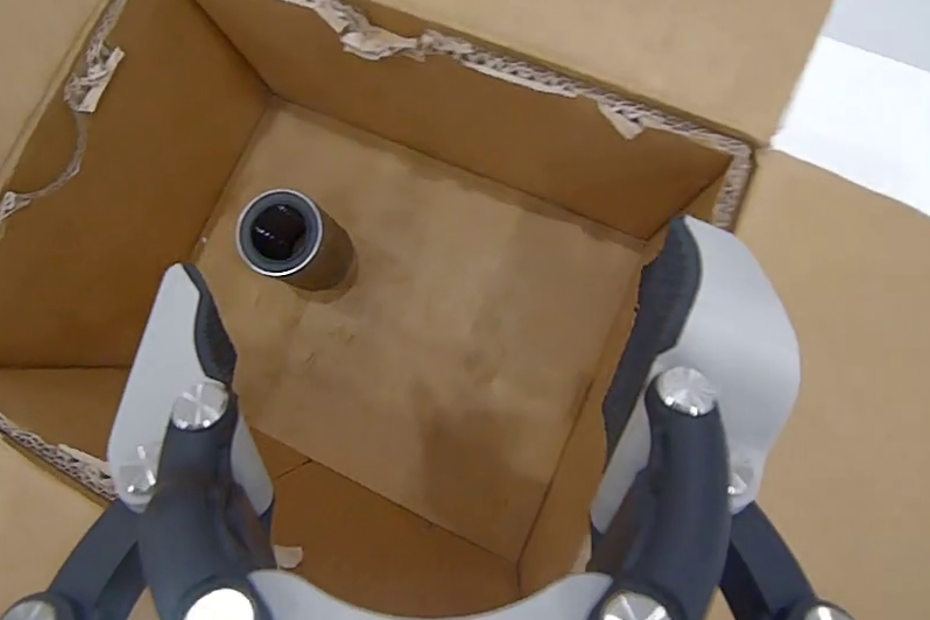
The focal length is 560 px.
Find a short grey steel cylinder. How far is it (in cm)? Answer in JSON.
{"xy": [310, 237], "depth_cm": 31.3}
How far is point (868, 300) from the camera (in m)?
0.196
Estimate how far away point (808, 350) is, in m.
0.195
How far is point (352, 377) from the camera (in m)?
0.364
